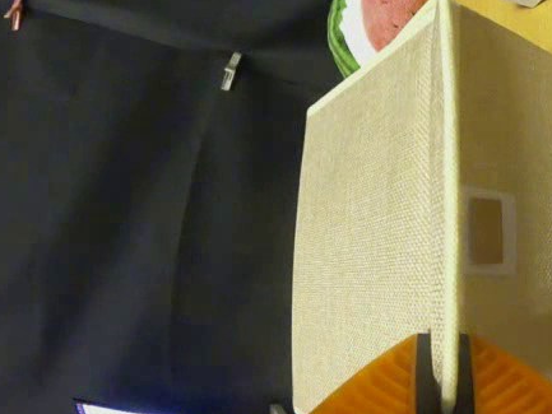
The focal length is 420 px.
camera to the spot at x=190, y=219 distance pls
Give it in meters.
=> 1.023
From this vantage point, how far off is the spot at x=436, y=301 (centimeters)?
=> 13.8
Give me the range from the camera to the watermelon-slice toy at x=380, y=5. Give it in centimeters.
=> 45.7
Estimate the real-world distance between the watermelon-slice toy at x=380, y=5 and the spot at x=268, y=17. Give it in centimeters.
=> 55.4
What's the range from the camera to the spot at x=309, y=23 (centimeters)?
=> 92.9
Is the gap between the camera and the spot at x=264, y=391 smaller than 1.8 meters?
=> yes
